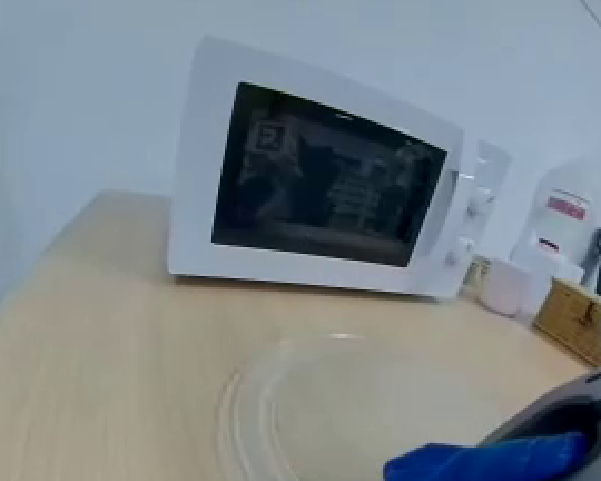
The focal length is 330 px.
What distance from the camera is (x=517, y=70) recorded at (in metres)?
1.234

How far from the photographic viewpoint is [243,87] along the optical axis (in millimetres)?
327

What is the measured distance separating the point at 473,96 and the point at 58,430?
1.492m

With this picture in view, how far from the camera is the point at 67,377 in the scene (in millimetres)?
195

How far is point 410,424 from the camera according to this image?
0.219m

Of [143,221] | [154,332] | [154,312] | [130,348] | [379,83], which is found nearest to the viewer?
[130,348]

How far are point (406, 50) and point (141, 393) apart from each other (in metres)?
1.259

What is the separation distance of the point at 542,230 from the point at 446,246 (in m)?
1.387

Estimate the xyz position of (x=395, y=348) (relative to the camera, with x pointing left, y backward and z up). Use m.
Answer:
(-0.100, -0.333, -0.112)

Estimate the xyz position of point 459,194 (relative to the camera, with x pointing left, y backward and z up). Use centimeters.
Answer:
(-21.0, -42.7, 6.7)

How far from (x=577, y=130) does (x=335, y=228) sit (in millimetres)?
1796

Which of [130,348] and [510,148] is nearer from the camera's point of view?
[130,348]

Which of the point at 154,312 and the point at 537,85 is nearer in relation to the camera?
the point at 154,312

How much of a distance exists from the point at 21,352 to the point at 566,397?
36.4 centimetres

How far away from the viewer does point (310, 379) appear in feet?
0.826

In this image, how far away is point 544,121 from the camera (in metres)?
1.347

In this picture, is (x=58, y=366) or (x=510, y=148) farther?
(x=510, y=148)

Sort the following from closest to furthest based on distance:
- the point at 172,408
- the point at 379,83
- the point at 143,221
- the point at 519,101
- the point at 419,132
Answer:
the point at 172,408
the point at 419,132
the point at 143,221
the point at 379,83
the point at 519,101

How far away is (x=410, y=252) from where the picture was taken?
0.455 m

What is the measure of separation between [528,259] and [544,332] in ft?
3.762

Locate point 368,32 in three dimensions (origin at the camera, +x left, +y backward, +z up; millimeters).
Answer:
(-207, -1041, 685)

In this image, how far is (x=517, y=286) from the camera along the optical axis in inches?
21.10

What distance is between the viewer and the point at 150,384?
21.0 cm
